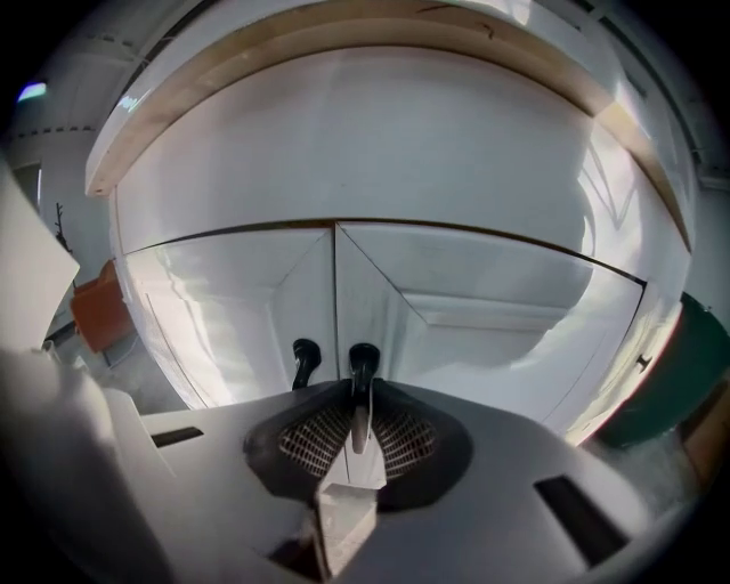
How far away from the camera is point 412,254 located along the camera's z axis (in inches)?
3.11

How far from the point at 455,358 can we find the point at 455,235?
0.237 feet

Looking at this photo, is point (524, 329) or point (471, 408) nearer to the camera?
point (471, 408)

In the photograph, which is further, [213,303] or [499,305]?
[213,303]

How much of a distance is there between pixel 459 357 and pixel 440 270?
63 mm

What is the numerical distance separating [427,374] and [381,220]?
0.096 m

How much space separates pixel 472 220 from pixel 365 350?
0.088m

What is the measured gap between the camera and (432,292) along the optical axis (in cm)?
6.9

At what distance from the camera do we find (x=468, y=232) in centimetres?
7.1

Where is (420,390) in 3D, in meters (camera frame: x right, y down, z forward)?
(0.029, 0.052, 0.082)

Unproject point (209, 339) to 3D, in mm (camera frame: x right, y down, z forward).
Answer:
(-133, 40, 115)

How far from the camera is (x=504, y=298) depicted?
0.079 metres

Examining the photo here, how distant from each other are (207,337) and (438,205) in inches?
7.49

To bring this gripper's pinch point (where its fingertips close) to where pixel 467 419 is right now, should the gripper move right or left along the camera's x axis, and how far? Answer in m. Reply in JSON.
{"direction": "right", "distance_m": 0.048}

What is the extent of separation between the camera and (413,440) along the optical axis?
60 millimetres

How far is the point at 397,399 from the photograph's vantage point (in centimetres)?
7.7

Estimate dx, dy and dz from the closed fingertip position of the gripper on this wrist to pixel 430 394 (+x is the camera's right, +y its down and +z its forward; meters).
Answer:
(0.040, -0.002, -0.030)

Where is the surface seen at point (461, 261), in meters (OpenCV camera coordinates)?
(0.043, -0.014, 0.072)

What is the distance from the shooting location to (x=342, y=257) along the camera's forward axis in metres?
0.083

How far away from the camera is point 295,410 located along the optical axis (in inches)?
2.48

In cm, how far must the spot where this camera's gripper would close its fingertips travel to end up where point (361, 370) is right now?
1.3

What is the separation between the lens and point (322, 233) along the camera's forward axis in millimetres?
82

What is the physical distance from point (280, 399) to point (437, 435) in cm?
6.8

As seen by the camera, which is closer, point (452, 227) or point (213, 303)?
point (452, 227)
